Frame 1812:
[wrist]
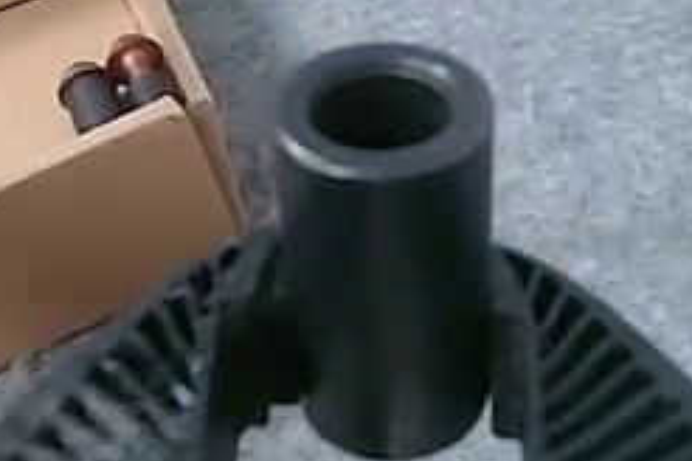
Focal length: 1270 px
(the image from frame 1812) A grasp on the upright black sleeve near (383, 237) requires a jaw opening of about 2.0 cm.
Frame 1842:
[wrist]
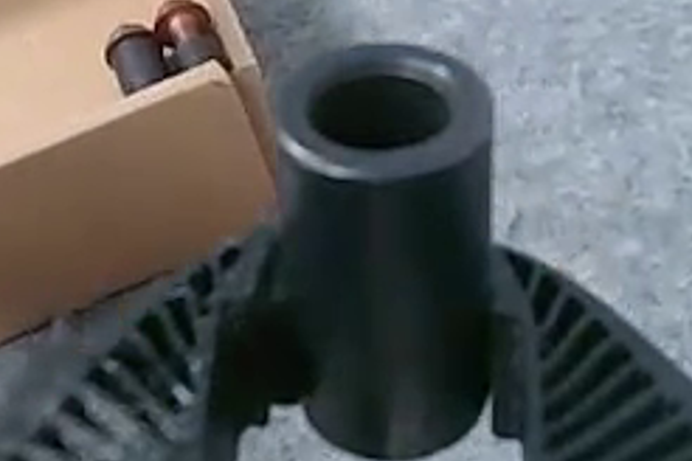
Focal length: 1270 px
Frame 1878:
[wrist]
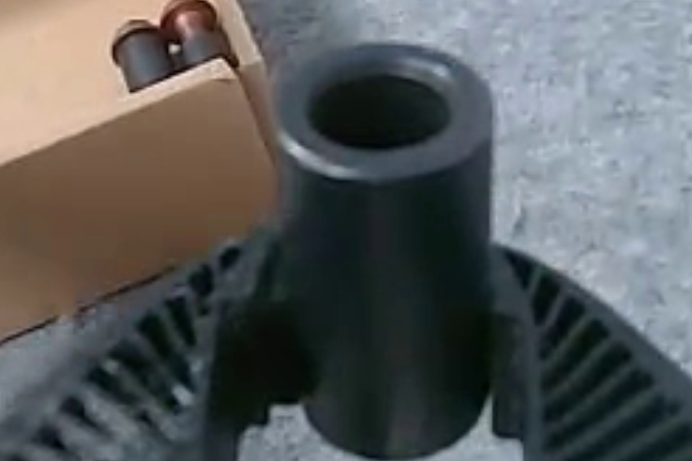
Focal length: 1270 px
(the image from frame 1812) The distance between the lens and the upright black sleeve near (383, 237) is 11.4 cm.
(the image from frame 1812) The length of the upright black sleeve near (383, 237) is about 4.3 cm.
